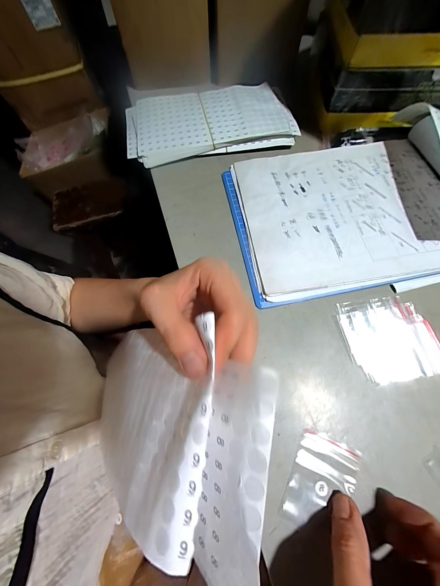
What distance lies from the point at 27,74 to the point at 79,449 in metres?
1.045

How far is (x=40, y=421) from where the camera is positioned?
192mm

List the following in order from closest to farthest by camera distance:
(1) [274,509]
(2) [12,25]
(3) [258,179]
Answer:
1. (1) [274,509]
2. (3) [258,179]
3. (2) [12,25]

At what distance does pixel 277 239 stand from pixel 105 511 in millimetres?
332

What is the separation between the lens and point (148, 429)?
151 mm

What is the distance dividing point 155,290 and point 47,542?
21.6 centimetres

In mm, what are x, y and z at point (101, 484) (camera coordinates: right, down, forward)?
(-122, 197, 220)

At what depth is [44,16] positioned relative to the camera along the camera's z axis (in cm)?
56.5

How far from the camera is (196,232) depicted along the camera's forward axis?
27.7cm

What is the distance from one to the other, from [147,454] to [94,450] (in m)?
0.153

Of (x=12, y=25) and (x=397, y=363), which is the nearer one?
(x=397, y=363)

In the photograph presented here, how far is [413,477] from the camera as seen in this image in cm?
17.8

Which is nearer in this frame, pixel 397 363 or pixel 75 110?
pixel 397 363

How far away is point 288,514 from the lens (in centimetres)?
17.3

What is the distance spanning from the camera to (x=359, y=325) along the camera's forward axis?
22.7 cm

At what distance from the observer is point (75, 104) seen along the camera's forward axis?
2.451ft

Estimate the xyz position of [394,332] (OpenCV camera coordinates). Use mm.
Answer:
(180, 41, 221)

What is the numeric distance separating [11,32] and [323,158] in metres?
0.894

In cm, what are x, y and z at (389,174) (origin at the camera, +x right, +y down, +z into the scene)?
(23.1, -16.1, 29.2)

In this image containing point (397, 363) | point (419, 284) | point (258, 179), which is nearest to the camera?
point (397, 363)

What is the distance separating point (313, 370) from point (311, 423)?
4.7 cm

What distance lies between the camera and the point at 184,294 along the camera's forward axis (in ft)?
0.541

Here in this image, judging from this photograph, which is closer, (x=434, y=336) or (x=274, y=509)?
(x=274, y=509)
